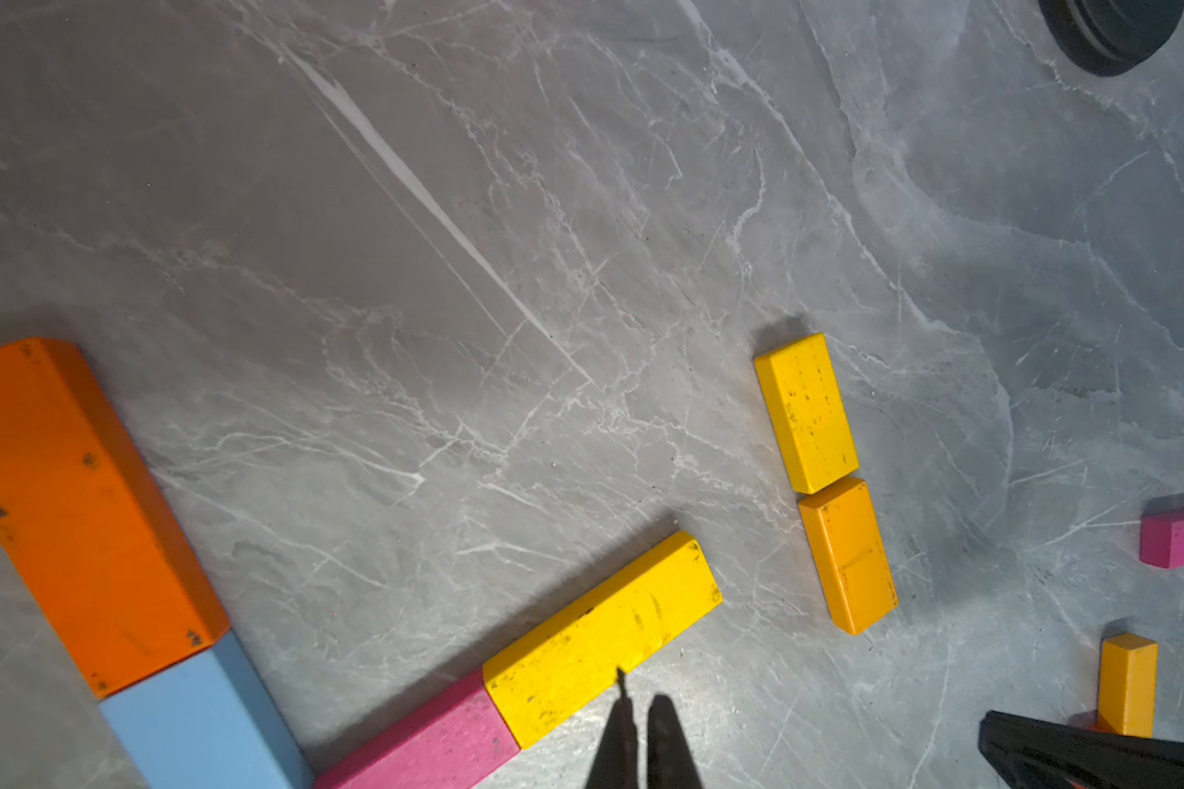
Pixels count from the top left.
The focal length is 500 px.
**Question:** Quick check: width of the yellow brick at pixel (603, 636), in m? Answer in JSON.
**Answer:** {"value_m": 0.032}

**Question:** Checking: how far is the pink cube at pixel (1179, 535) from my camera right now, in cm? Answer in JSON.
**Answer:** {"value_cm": 31.6}

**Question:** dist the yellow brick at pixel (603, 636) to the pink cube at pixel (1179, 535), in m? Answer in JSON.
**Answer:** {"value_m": 0.374}

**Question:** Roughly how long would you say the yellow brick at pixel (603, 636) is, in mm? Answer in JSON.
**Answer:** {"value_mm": 91}

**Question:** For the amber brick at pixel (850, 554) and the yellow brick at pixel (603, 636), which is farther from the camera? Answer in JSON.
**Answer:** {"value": "amber brick"}

